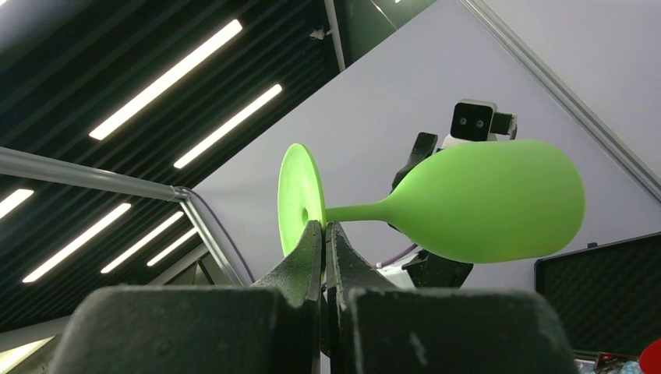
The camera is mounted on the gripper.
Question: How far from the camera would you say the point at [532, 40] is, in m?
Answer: From the viewpoint of this photo, the point at [532, 40] is 0.878 metres away.

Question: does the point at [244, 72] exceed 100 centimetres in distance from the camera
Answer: Yes.

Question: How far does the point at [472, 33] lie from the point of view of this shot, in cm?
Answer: The distance between the lens and the point at [472, 33] is 95.4 centimetres.

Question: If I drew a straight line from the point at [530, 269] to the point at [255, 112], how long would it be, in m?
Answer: The point at [255, 112] lies at a distance from the point at [530, 269] of about 2.601 metres.

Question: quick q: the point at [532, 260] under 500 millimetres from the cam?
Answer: No.

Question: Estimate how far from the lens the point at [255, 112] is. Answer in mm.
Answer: From where the picture was taken, the point at [255, 112] is about 3003 millimetres away.

